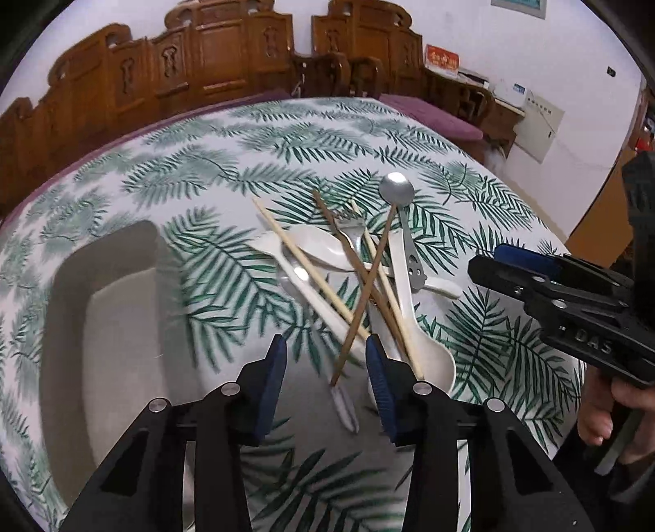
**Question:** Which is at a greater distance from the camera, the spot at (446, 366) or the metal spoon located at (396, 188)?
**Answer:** Farther: the metal spoon located at (396, 188)

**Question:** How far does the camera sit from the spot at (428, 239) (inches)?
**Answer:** Somewhere near 9.5 inches.

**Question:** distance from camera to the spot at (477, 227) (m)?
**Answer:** I'd say 0.264 meters.

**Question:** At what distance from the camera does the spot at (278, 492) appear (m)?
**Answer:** Estimated at 0.108 meters.

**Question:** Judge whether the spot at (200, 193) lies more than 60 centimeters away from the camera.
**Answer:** nope

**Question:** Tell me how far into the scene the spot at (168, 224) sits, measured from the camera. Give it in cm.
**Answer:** Roughly 23.1 centimeters.

